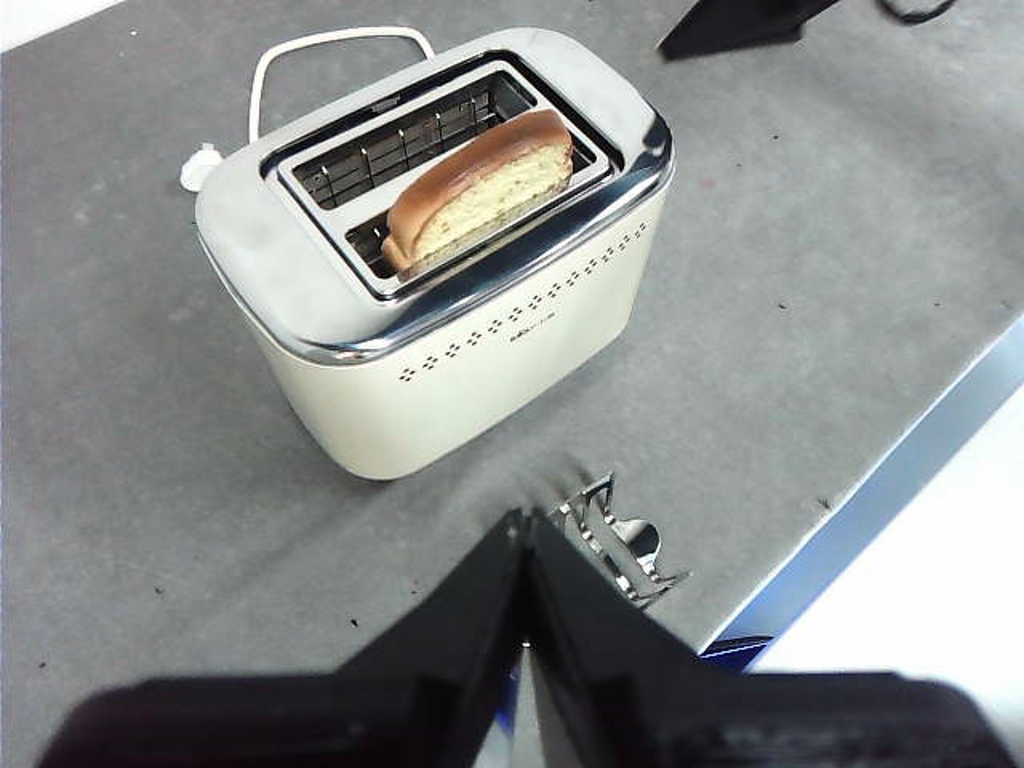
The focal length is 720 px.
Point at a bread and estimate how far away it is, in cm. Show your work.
Position in the image: (517, 164)
Endpoints: (383, 244), (569, 134)
Size in the image = sqrt((569 - 383)^2 + (244 - 134)^2) = 216 px
Real size: about 10.6 cm
Distance = focal length * real size / size in the image = 720 * 10.6 / 216 = 35.3 cm
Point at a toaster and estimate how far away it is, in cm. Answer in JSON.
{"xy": [396, 367], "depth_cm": 35.6}
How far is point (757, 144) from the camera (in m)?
0.658
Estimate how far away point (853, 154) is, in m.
0.657
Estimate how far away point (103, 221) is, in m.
0.586
